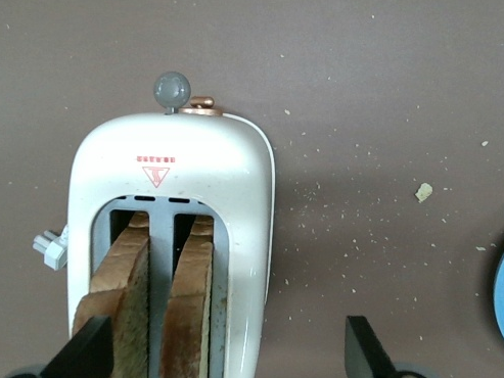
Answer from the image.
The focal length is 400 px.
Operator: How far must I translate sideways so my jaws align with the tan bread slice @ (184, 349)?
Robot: 0.022 meters left.
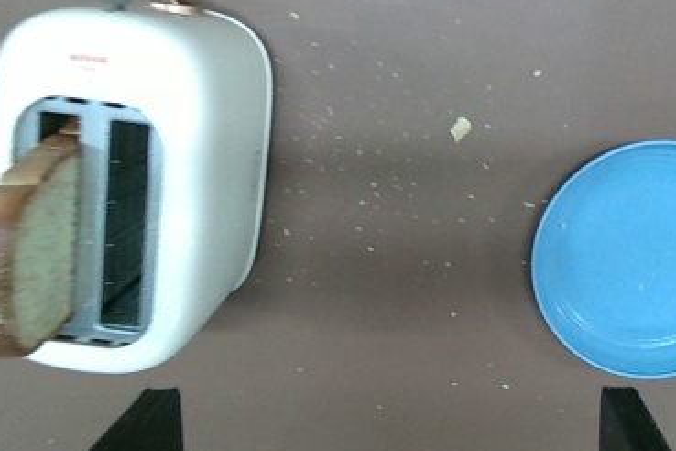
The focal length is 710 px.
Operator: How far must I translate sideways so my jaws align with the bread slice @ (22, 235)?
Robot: 0.202 meters left.
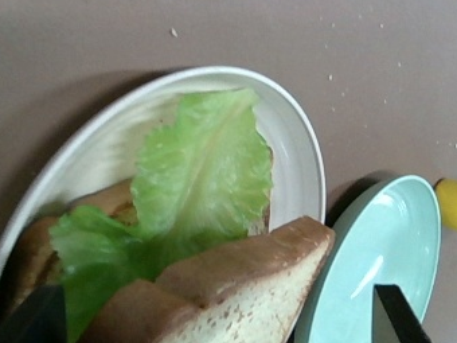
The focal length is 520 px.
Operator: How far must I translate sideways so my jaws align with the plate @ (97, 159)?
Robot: 0.053 meters left.
